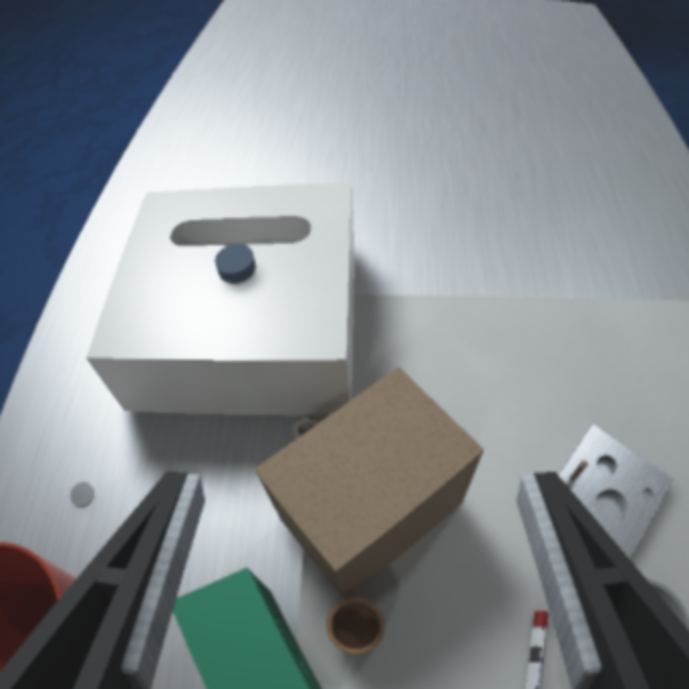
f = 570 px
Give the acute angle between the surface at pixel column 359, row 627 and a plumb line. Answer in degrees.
90
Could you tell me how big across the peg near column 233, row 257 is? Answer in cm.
2.9
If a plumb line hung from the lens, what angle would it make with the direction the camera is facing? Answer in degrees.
35
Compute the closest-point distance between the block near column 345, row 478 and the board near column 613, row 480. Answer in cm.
5.1
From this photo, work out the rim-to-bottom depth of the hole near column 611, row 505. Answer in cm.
0.7
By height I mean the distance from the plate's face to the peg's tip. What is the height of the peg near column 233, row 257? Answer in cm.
1.2
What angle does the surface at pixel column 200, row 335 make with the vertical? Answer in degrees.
90
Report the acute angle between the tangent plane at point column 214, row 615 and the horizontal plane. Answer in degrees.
0
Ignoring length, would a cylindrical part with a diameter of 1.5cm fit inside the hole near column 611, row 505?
Yes.
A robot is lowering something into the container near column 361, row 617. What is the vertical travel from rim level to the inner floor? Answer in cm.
2.5
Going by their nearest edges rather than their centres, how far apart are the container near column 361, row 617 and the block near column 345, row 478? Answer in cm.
0.6
